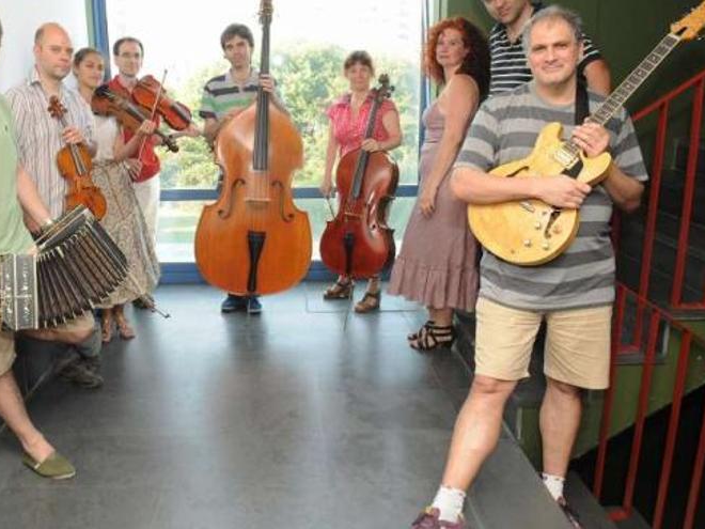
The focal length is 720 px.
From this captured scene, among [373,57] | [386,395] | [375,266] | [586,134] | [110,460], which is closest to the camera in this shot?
[586,134]

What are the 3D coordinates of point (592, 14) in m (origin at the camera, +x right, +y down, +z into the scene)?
(1.30, -1.36, 4.01)

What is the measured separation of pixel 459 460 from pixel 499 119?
963mm

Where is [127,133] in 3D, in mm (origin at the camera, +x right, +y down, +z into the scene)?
(-1057, -618, 3311)

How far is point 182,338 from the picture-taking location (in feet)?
12.0

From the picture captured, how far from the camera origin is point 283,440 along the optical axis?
2635 millimetres

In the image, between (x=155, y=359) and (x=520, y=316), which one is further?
(x=155, y=359)

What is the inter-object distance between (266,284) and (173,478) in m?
1.15

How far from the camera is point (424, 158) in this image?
3.23 meters

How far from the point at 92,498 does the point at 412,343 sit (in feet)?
5.75

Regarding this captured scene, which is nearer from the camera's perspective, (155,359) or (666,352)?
(666,352)

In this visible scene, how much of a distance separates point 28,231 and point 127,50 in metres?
1.54

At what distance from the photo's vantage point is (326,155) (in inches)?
168

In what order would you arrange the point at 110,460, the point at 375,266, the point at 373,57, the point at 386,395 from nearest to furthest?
the point at 110,460
the point at 386,395
the point at 375,266
the point at 373,57

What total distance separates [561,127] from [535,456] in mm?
1312

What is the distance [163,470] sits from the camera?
2.42 metres

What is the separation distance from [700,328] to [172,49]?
327 cm

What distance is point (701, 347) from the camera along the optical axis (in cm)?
267

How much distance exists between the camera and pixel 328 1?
14.4ft

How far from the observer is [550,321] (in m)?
2.08

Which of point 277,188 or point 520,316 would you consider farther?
point 277,188

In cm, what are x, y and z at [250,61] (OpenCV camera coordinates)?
(-54, -107, 374)

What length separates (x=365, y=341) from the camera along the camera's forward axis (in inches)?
143
